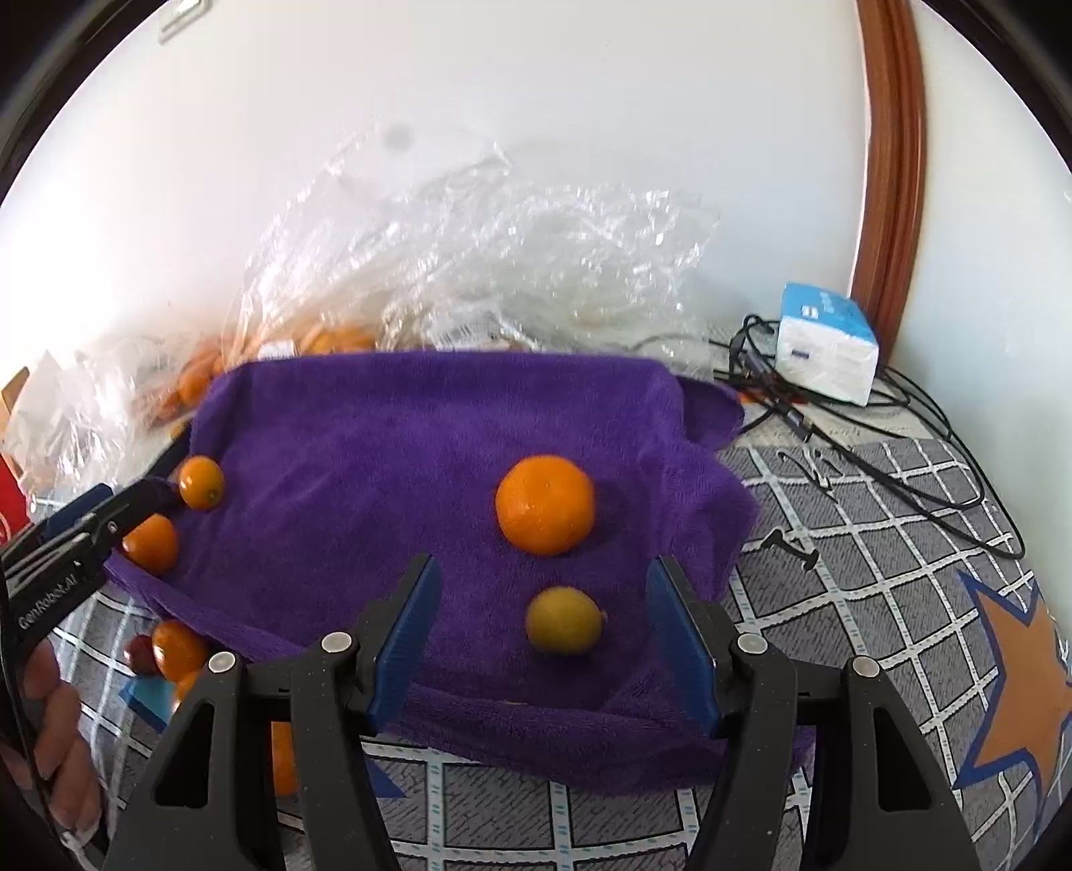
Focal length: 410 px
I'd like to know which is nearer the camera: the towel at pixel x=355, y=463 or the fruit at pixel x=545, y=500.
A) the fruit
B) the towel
A) the fruit
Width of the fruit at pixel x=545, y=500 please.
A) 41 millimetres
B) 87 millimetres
A) 41 millimetres
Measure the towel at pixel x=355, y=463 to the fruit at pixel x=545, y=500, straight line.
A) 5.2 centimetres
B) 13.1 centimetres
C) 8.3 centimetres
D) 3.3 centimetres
B) 13.1 centimetres
